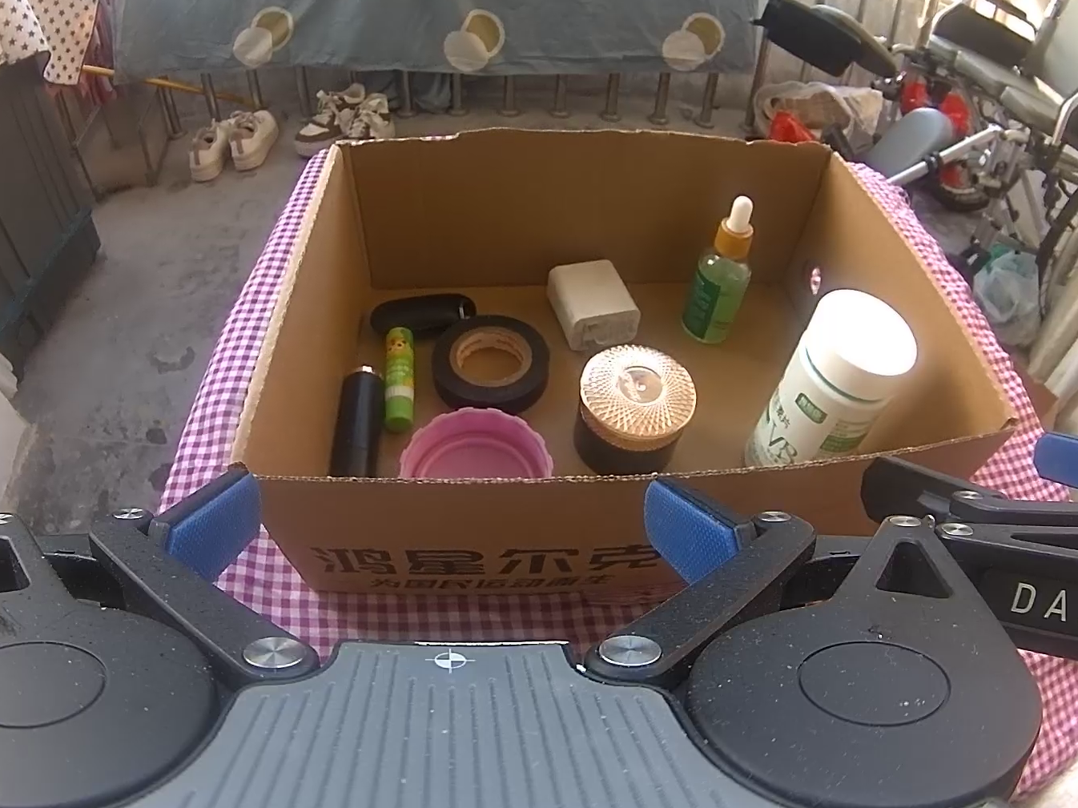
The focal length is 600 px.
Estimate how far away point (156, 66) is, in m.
1.384
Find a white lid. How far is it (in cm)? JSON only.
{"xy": [858, 342], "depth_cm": 20.0}
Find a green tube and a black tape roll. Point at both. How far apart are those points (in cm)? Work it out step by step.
Green tube: at (400, 346), depth ≈ 33.1 cm
Black tape roll: at (515, 392), depth ≈ 30.4 cm
Gap in the image plane ≈ 6.5 cm
Depth gap = 33.1 - 30.4 = 2.7 cm
Straight-line distance = √(gap in the image plane² + depth gap²) = √(6.5² + 2.7²) = 7.0 cm
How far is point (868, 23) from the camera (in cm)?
121.3
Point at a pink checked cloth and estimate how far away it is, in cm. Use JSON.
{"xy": [261, 577], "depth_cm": 25.1}
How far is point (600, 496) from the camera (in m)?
0.172
